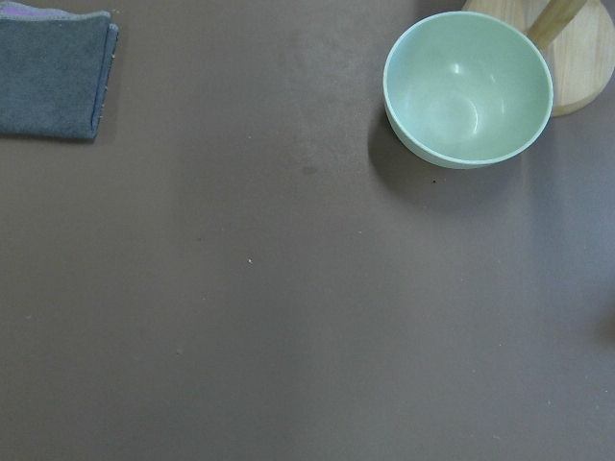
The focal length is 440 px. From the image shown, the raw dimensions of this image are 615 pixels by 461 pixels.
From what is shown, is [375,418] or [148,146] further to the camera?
[148,146]

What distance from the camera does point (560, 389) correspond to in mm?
356

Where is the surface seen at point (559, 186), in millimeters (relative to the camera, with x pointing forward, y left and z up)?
(393, -222, 38)

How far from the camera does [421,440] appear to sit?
0.35 m

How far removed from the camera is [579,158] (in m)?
0.40

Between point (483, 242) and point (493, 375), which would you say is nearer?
point (493, 375)

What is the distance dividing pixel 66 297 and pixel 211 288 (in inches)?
4.77

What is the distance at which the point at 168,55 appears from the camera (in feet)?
1.38

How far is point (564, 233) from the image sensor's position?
1.259 feet

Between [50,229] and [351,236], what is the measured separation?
0.852 ft

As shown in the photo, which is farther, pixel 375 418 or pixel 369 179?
pixel 369 179

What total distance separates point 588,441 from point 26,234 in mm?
492

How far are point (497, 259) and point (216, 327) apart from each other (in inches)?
9.57

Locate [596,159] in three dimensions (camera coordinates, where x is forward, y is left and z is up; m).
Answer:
(0.398, -0.258, 0.062)

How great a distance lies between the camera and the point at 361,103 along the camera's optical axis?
0.41 meters

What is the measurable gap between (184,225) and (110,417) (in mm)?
164

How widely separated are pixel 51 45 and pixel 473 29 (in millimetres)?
379

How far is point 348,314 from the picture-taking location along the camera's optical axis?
1.207 feet

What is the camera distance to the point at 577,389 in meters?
0.36

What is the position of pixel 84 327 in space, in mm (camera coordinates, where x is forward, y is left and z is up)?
(365, 185, -81)

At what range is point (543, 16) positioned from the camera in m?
0.38
